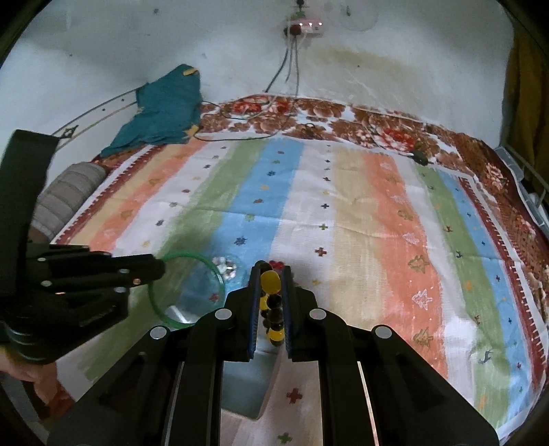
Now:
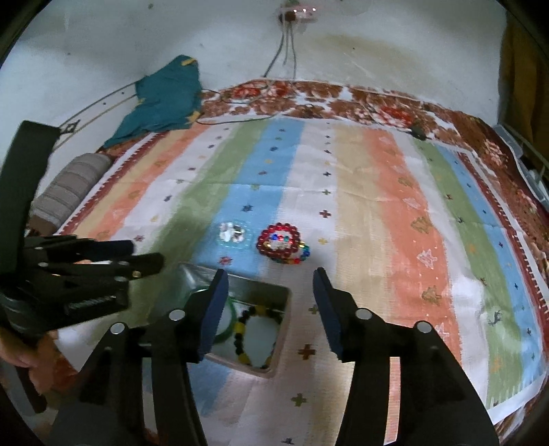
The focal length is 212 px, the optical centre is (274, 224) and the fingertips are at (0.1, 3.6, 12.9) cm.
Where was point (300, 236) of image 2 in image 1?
[293, 276]
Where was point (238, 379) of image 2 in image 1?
[226, 417]
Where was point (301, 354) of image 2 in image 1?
[288, 397]
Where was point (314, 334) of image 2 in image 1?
[302, 379]
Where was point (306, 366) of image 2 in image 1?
[292, 409]
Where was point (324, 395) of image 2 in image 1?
[308, 435]
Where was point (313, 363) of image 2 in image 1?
[300, 407]
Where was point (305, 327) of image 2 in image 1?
[295, 371]
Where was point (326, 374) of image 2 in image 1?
[311, 417]
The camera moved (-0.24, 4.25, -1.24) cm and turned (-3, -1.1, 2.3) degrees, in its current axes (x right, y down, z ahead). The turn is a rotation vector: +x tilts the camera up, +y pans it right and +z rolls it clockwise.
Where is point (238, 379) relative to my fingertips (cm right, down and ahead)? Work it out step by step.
In image 1: (226, 417)
Lens distortion: too large to triangulate
Depth by eye ≈ 18.6 cm
Right of the camera ≈ -3.9 cm
Down from the camera ≈ 17.2 cm
Offset = (right, down, depth) - fingertips = (-3.9, 17.2, 18.6) - (0.1, 3.6, 12.9) = (-4.0, 13.6, 5.7) cm
Between the fingers? no
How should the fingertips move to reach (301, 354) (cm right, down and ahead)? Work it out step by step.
In image 1: (288, 397)
Lens distortion: too large to triangulate
Depth by eye ≈ 20.4 cm
Right of the camera ≈ 3.0 cm
Down from the camera ≈ 14.6 cm
Offset = (right, down, depth) - fingertips = (3.0, 14.6, 20.4) - (0.1, 3.6, 12.9) = (2.9, 11.0, 7.5) cm
Between the fingers? no
